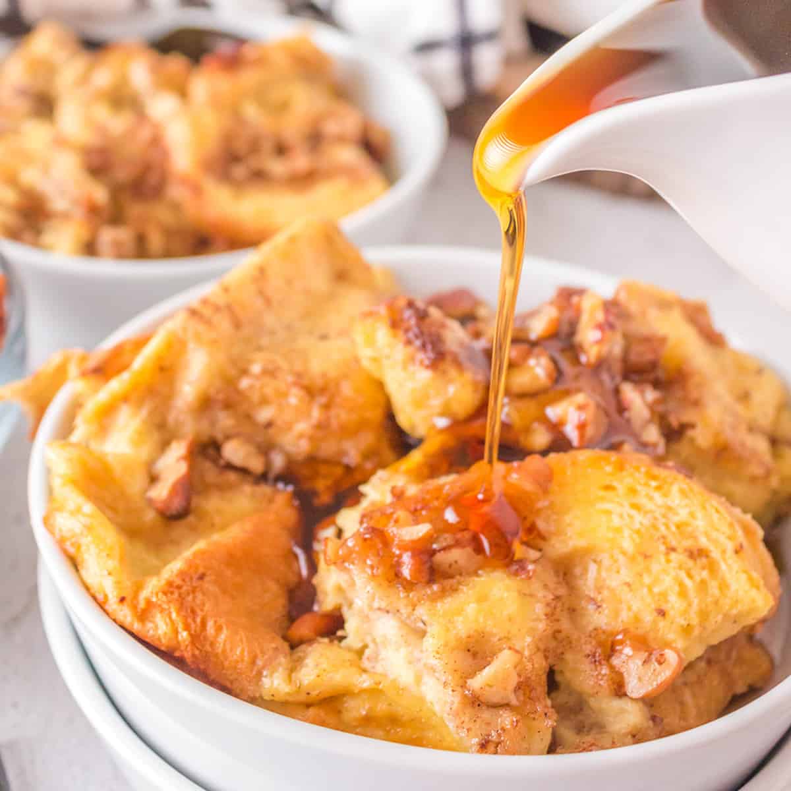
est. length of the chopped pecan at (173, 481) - 0.013 metres
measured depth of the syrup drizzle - 0.249 metres
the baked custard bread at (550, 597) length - 0.072 metres
